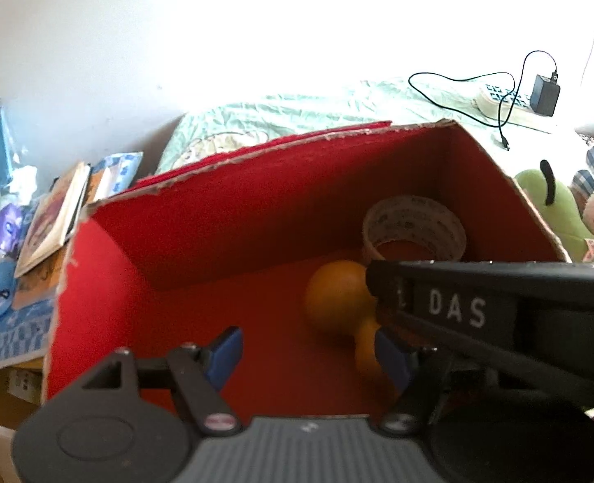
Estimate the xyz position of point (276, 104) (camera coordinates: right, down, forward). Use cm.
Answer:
(-3.8, -24.3, 50.5)

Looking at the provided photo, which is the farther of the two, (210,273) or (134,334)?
(210,273)

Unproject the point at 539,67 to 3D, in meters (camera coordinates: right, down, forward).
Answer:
(0.561, -0.428, 0.463)

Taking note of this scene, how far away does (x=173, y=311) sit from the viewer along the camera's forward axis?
27.7 cm

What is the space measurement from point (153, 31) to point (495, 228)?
0.59 m

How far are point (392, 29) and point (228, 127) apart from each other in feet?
1.16

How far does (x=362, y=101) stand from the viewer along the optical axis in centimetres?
47.6

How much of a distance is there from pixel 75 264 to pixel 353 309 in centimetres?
19.7

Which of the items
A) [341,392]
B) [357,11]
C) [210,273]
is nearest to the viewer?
[341,392]

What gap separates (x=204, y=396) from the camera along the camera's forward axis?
0.07 m

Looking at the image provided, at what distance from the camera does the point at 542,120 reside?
36.7cm

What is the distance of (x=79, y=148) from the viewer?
0.56 meters

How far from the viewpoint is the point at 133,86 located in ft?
1.60

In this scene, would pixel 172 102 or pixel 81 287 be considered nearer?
pixel 81 287

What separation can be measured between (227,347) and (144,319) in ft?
0.57

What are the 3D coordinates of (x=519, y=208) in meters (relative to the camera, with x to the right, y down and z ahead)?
(0.131, -0.022, 0.146)

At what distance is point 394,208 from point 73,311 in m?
0.26

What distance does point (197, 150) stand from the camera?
451 mm

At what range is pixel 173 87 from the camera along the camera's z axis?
51.0 centimetres

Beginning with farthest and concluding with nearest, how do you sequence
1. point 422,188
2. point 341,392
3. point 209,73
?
point 209,73, point 422,188, point 341,392

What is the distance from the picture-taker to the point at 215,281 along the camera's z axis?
11.47 inches

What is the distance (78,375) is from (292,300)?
0.611 ft
